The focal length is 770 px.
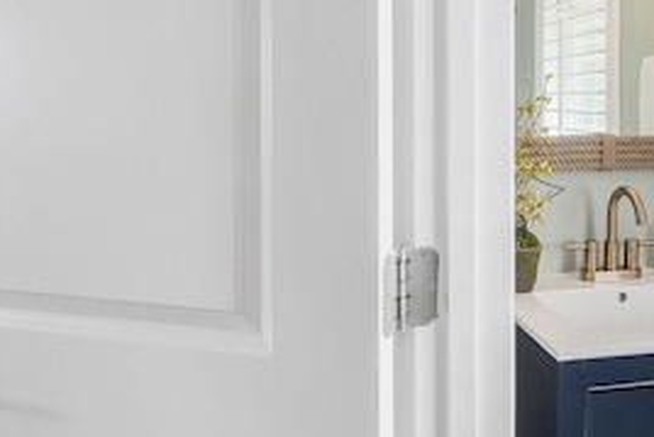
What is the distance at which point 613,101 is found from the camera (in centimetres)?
183

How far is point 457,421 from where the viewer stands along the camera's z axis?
92 cm

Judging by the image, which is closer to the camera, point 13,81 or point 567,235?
point 13,81

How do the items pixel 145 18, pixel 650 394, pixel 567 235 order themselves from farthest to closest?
pixel 567 235
pixel 650 394
pixel 145 18

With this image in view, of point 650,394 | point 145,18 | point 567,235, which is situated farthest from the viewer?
point 567,235

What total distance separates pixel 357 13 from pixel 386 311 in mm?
325

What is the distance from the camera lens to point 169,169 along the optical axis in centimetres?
93

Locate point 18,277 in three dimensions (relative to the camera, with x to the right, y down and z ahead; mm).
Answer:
(-372, 64, 1051)

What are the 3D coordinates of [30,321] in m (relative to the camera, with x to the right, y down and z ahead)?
(-0.35, 0.12, 1.05)

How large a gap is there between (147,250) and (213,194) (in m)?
0.11

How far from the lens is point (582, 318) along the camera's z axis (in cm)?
172

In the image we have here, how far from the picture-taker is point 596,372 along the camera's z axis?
1.35 meters

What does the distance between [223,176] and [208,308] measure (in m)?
0.15

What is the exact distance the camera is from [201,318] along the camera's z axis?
0.94 metres

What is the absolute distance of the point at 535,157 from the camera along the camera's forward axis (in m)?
1.81

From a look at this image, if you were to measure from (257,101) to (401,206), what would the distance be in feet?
0.65

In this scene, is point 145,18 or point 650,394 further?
point 650,394

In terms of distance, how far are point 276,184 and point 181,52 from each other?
19 centimetres

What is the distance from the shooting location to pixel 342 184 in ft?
2.75

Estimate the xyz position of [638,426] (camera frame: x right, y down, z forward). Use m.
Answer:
(0.56, 0.37, 1.37)

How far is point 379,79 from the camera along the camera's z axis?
2.68 feet

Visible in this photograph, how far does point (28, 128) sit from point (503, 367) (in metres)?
0.65
